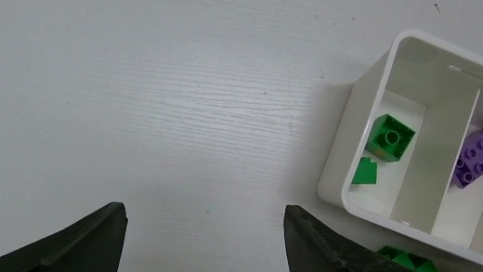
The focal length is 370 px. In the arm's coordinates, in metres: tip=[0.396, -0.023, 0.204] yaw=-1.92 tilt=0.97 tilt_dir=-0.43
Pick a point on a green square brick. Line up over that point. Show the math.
Green square brick: pixel (388, 140)
Where the gripper would land: (190, 205)
Error right in the picture ≈ 0.186 m
Error up in the picture ≈ 0.060 m
Picture right, in the arm's axes = (cos(yaw), sin(yaw)) = (cos(-1.92), sin(-1.92)) = (-0.342, -0.940)
Picture up, in the arm's axes = (-sin(yaw), cos(yaw)) = (0.940, -0.342)
Move = error right * picture right + error up * picture up = 0.186 * (-0.342, -0.940) + 0.060 * (0.940, -0.342) = (-0.007, -0.195) m
Goal = tip + move = (0.396, -0.023) + (-0.007, -0.195) = (0.389, -0.218) m
Distance to move = sqrt((-0.007)^2 + (-0.195)^2) = 0.195 m
Already lined up (within 0.02 m)? 0.195 >= 0.02, so no
